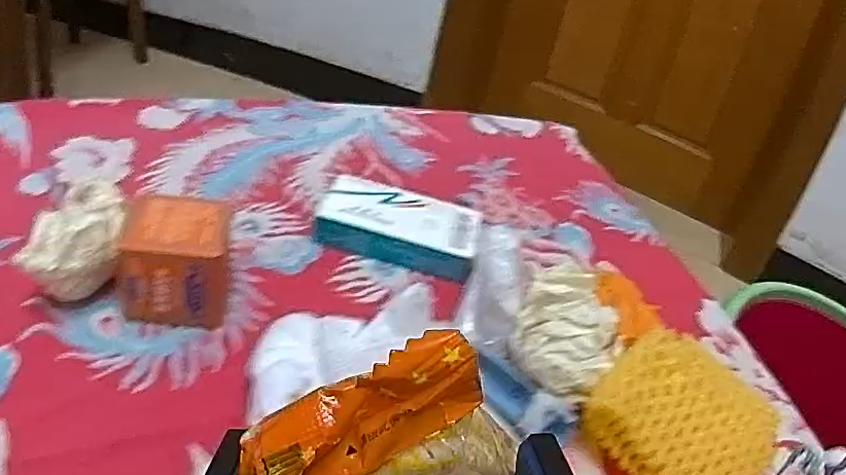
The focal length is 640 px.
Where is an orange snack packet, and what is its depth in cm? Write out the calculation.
Position in the image: (339, 434)
Opposite edges: (333, 383), (378, 468)
Apparent span = √((378 - 333)² + (468 - 383)²) = 96 px
Real span ≈ 1.6 cm
Distance = focal length × real span / apparent span = 640 × 1.6 / 96 = 10.7 cm
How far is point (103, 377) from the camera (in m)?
0.257
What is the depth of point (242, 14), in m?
1.713
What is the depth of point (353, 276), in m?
0.343
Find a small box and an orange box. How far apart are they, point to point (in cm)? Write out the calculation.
Small box: pixel (396, 225), depth ≈ 35.3 cm
Orange box: pixel (173, 249), depth ≈ 26.4 cm
Offset in the image plane ≈ 9.8 cm
Depth offset = 35.3 - 26.4 = 8.9 cm
Straight-line distance = √(offset in the image plane² + depth offset²) = √(9.8² + 8.9²) = 13.2 cm
